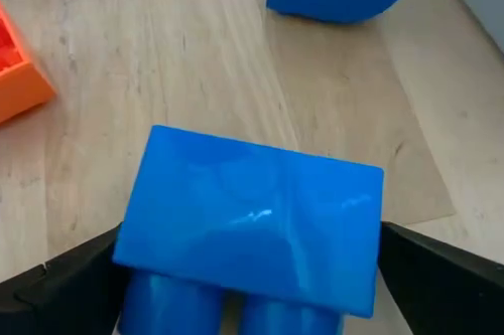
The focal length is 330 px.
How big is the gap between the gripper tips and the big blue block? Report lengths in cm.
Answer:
2.8 cm
